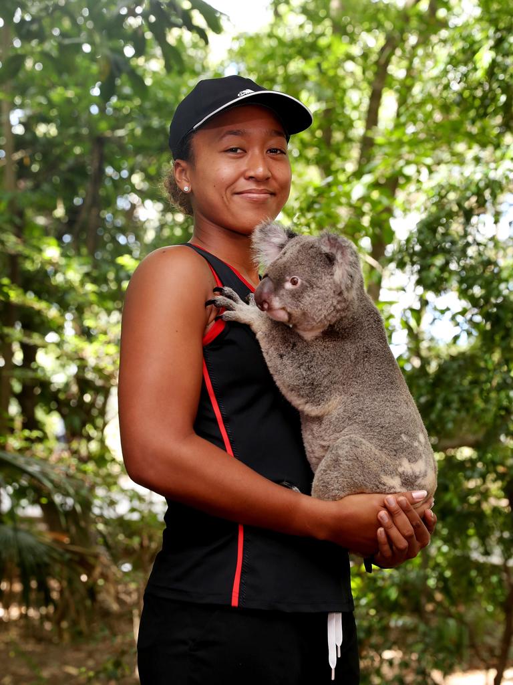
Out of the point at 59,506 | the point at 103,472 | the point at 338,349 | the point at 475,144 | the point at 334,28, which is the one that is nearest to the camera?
the point at 338,349

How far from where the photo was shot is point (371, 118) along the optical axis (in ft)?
17.7

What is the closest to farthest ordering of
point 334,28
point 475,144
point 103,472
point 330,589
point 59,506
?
point 330,589
point 59,506
point 475,144
point 103,472
point 334,28

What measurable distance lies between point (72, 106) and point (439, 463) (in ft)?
13.0

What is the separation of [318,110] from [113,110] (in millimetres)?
1722

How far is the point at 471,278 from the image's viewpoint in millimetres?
2816

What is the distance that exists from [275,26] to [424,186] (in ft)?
11.3

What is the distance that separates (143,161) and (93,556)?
3400 mm

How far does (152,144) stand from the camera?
535cm

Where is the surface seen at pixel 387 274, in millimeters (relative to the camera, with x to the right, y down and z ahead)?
(681, -352, 3602)

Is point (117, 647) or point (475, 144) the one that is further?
point (117, 647)

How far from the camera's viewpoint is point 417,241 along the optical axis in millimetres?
2932

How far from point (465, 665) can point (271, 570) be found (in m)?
4.55

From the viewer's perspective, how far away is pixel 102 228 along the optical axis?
6.02 meters

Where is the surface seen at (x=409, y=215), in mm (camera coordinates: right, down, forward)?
(731, -610, 3324)

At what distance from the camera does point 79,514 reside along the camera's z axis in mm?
3320

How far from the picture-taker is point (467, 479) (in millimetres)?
3160

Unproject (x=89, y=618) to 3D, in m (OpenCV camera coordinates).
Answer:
(-0.82, 1.35, 3.39)

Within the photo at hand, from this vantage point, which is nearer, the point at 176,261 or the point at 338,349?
the point at 176,261

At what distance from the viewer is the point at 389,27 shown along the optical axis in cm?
537

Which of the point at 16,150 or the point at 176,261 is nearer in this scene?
the point at 176,261

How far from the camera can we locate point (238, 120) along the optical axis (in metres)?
1.55

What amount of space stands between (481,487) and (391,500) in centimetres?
235
